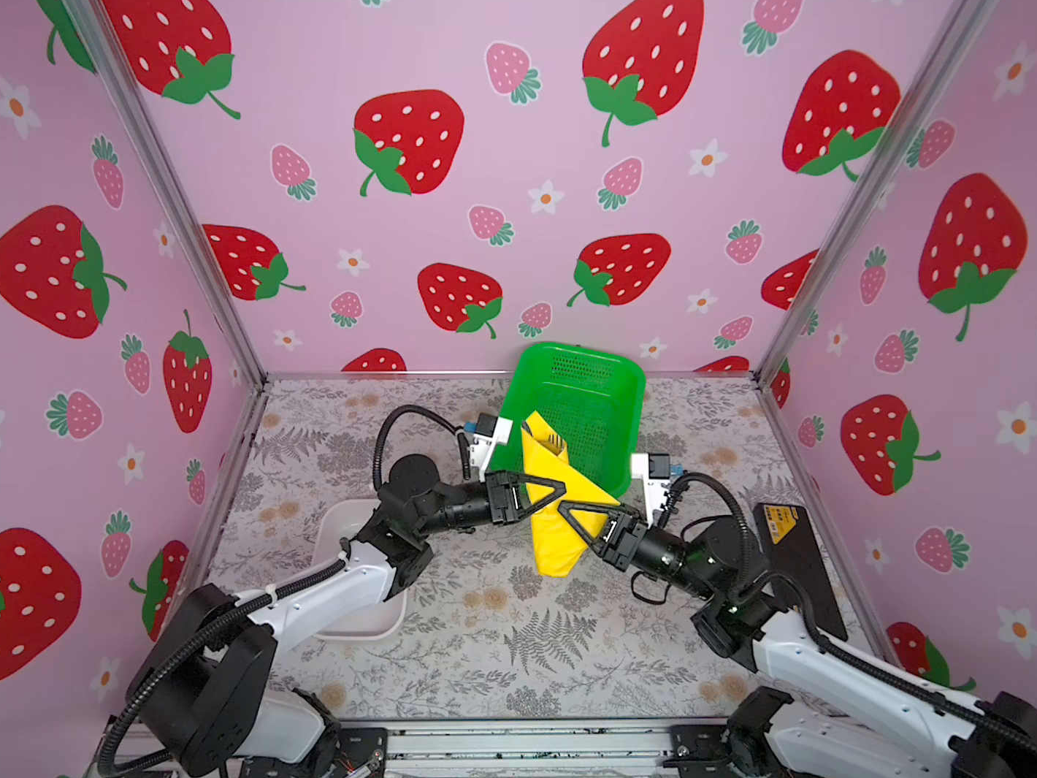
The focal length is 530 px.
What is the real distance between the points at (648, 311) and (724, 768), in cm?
83.3
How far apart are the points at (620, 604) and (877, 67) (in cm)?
92.7
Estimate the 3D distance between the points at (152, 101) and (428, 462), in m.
0.739
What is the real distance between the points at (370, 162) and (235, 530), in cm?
70.2
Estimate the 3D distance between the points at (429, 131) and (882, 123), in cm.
73.4
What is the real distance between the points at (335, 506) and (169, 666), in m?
0.510
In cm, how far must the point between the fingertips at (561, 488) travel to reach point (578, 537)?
6.7
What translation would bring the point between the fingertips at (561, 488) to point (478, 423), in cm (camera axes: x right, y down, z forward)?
-10.9, -8.5, 0.6
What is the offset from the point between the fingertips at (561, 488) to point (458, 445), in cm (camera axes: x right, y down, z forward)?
-13.4, -5.6, -1.2
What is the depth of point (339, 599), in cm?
54.9
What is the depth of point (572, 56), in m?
0.801
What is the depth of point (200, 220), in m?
0.986
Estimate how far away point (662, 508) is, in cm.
65.9
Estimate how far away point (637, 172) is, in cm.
93.0
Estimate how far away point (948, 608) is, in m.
0.704
